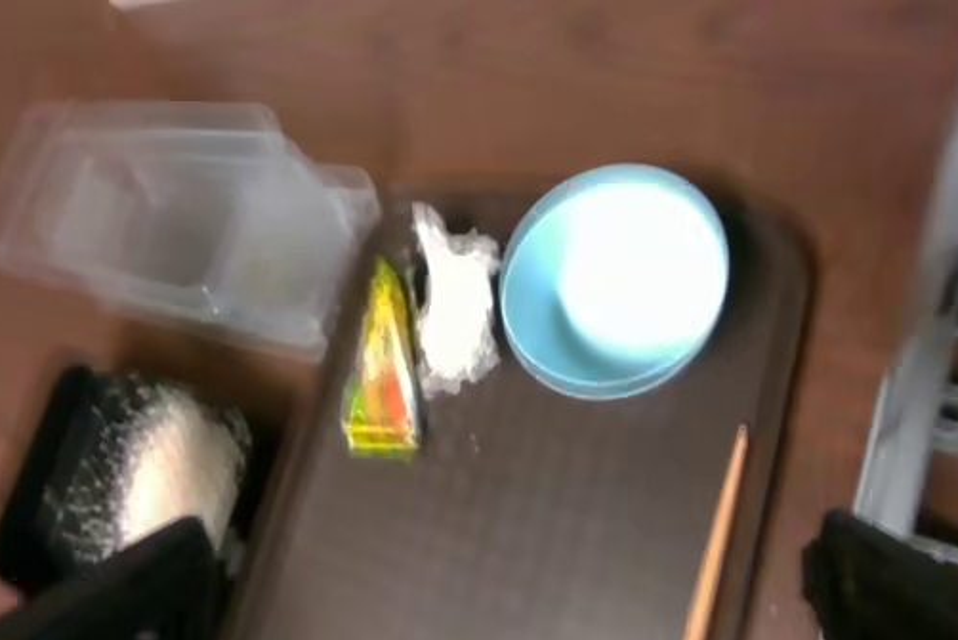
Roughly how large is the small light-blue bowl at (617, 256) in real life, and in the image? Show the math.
Physical span ≈ 12.4 cm
Edges: (614, 167), (614, 398)
Span in the image = 398 - 167 = 231 px
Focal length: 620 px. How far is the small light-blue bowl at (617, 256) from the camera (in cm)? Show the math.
Distance from the camera = focal length · physical span / span in the image = 620 · 12.4 / 231 = 33.3 cm
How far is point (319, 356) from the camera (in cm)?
45.4
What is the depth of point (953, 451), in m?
0.268
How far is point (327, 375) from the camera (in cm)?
44.3
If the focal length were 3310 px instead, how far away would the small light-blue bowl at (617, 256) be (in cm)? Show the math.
Distance from the camera = focal length · physical span / span in the image = 3310 · 12.4 / 231 = 177.7 cm
